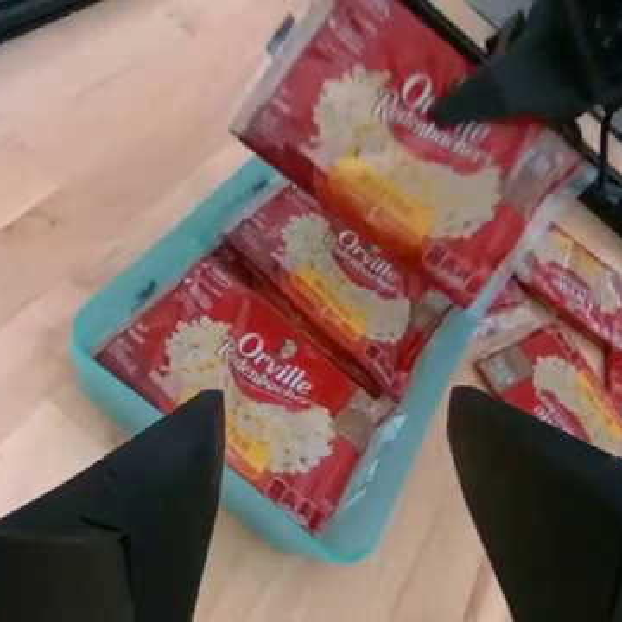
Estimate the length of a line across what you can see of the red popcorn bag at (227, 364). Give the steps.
True size ≈ 14.9 cm
Opposite edges: (152, 304), (355, 467)
Size in the image = √((355 - 152)² + (467 - 304)²) = 260 px
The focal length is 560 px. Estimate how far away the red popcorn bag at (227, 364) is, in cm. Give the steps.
Distance = focal length × true size / size in the image = 560 × 14.9 / 260 = 32.1 cm
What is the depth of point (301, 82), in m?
0.28
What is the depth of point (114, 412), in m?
0.29
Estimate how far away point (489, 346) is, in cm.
46.2
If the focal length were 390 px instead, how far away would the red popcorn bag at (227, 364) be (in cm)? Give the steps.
Distance = focal length × true size / size in the image = 390 × 14.9 / 260 = 22.4 cm
